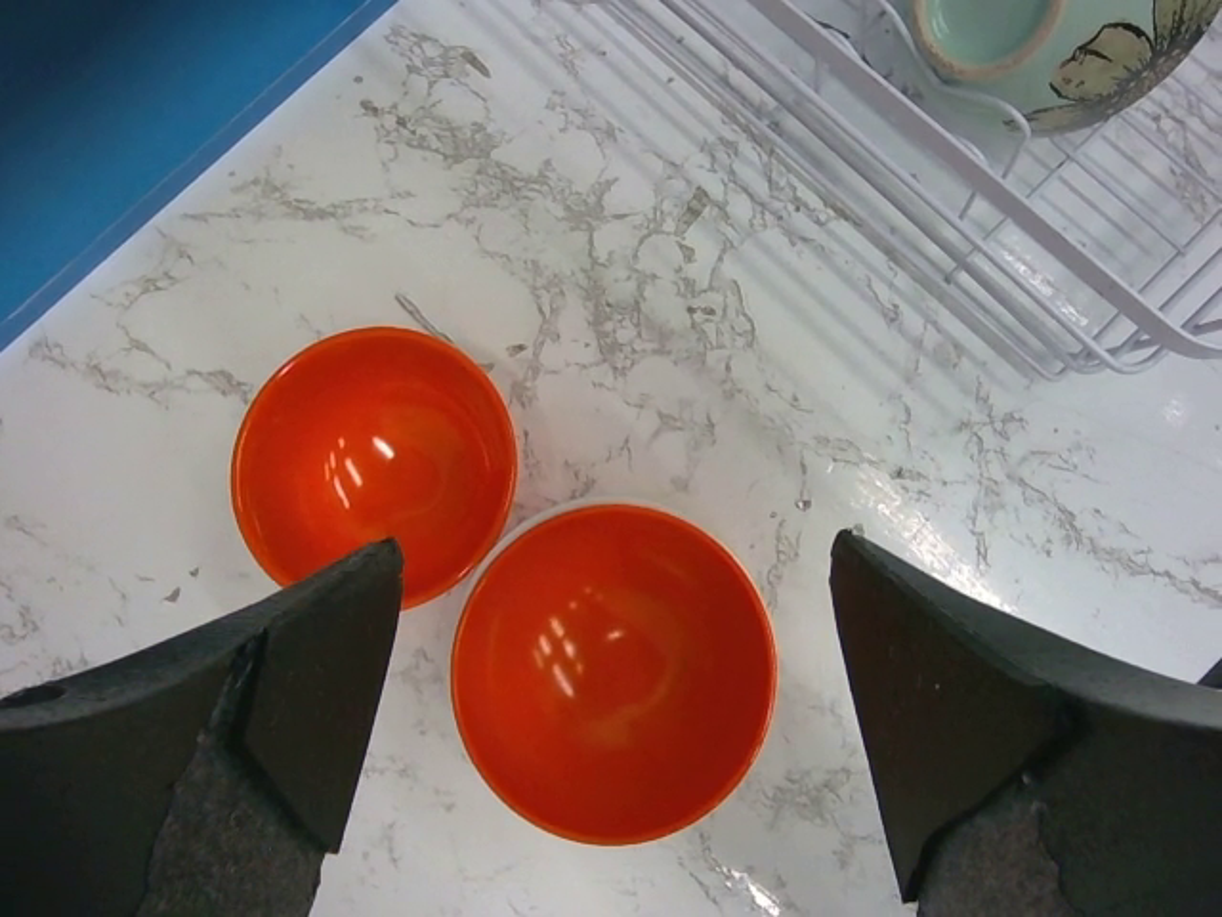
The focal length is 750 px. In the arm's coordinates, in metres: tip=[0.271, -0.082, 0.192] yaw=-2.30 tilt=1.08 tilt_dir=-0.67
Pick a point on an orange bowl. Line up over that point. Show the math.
Orange bowl: at (613, 673)
Spot straight below the gripper: (654, 582)
Offset right in the picture ≈ -0.017 m
Offset up in the picture ≈ -0.034 m
Picture right, in the arm's axes = (cos(yaw), sin(yaw)) = (cos(-2.30), sin(-2.30)) = (-0.666, -0.746)
Picture up, in the arm's axes = (-sin(yaw), cos(yaw)) = (0.746, -0.666)
Move = offset right × picture right + offset up × picture up = -0.017 × (-0.666, -0.746) + (-0.034) × (0.746, -0.666) = (-0.014, 0.035) m
Goal = tip + move = (0.271, -0.082) + (-0.014, 0.035) = (0.257, -0.047) m
Distance to move = √((-0.014)² + 0.035²) = 0.038 m
Lined up before the move (within 0.02 m)? 0.038 ≥ 0.02, so no
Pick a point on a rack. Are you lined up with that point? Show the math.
Rack: at (1114, 243)
Spot straight below the gripper: (654, 582)
Offset right in the picture ≈ 0.210 m
Offset up in the picture ≈ 0.154 m
Picture right, in the arm's axes = (cos(yaw), sin(yaw)) = (cos(-2.30), sin(-2.30)) = (-0.666, -0.746)
Picture up, in the arm's axes = (-sin(yaw), cos(yaw)) = (0.746, -0.666)
Move = offset right × picture right + offset up × picture up = 0.210 × (-0.666, -0.746) + 0.154 × (0.746, -0.666) = (-0.025, -0.259) m
Goal = tip + move = (0.271, -0.082) + (-0.025, -0.259) = (0.246, -0.341) m
Distance to move = √((-0.025)² + (-0.259)²) = 0.260 m
Lined up (within 0.02 m)? 0.260 ≥ 0.02, so no
